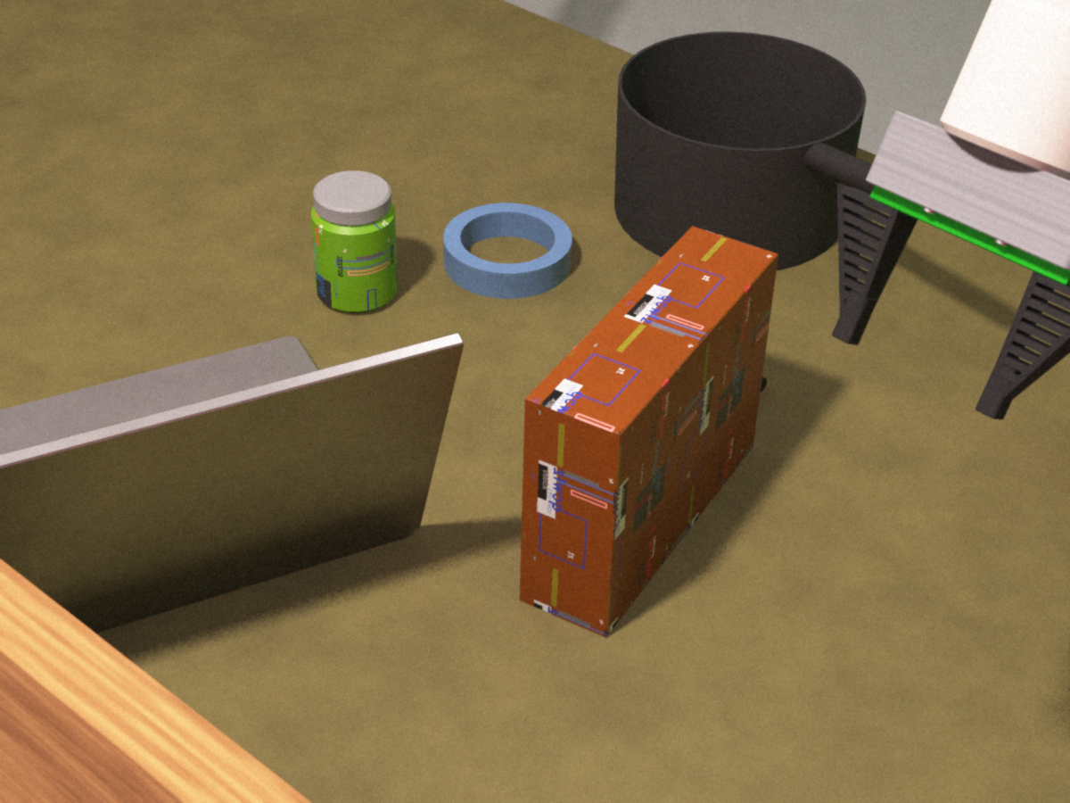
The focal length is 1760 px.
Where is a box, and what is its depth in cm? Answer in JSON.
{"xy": [642, 427], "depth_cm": 102.5}
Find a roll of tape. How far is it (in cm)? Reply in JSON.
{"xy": [503, 274], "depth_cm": 136.9}
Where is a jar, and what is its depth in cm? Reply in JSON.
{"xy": [354, 242], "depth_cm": 131.5}
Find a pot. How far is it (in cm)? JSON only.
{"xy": [736, 112], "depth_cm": 154.4}
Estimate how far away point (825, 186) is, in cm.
139.3
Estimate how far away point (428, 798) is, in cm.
99.6
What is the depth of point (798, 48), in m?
1.489
